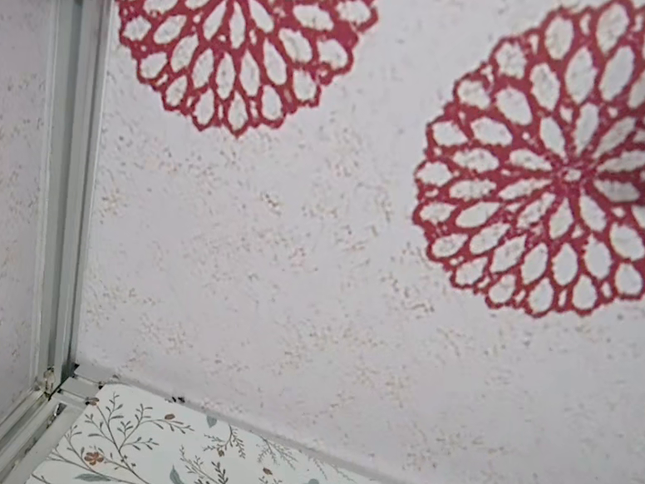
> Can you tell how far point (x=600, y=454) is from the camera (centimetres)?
53.2 cm
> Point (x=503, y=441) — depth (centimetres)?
53.7 cm
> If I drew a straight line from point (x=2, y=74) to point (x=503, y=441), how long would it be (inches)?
19.8 in
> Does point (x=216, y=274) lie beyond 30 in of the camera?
No
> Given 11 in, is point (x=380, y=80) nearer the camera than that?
No
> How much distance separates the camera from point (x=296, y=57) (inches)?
18.2 in
